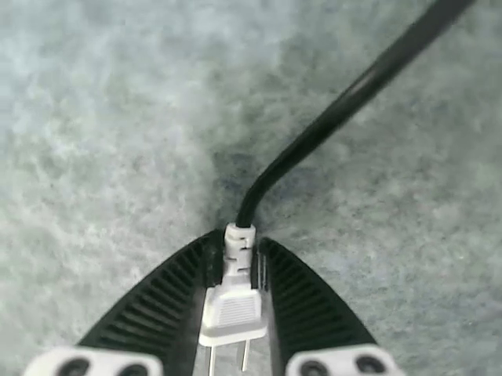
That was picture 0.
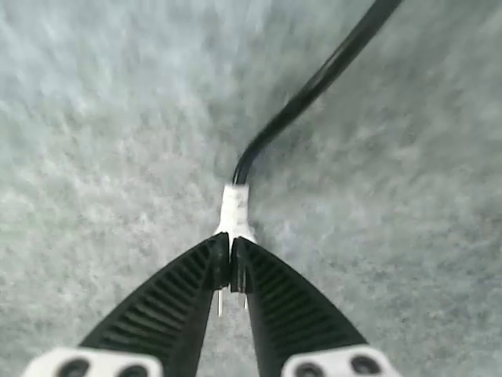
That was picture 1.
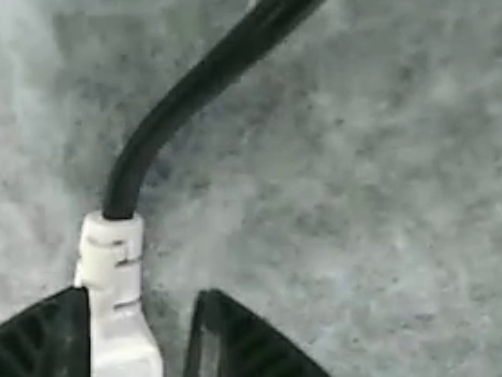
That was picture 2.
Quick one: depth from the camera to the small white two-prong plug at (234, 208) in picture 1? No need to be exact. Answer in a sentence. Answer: The small white two-prong plug at (234, 208) in picture 1 lies at roughly 134 millimetres from the camera.
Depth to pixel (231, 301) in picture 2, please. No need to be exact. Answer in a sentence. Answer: Measured from the camera, pixel (231, 301) in picture 2 is 124 millimetres away.
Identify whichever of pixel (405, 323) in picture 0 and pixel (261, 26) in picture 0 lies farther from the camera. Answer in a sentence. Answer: Of the pair pixel (405, 323) in picture 0 and pixel (261, 26) in picture 0, the one farther out is pixel (405, 323) in picture 0.
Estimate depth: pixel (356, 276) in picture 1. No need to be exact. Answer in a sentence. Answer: The camera sees pixel (356, 276) in picture 1 at a depth of 153 millimetres.
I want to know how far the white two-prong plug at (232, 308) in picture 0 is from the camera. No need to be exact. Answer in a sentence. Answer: The camera sees the white two-prong plug at (232, 308) in picture 0 at a depth of 118 millimetres.
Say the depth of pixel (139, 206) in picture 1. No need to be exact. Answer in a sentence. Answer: From the lens, pixel (139, 206) in picture 1 is about 141 millimetres away.
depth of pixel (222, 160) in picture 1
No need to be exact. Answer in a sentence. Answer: The range from the camera to pixel (222, 160) in picture 1 is 132 millimetres.
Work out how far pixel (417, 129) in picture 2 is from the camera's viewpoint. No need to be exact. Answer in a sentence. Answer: The camera's distance to pixel (417, 129) in picture 2 comes out to 122 millimetres.
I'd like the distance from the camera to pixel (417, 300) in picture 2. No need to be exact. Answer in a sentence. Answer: Seen from the camera, pixel (417, 300) in picture 2 lies at a depth of 138 millimetres.
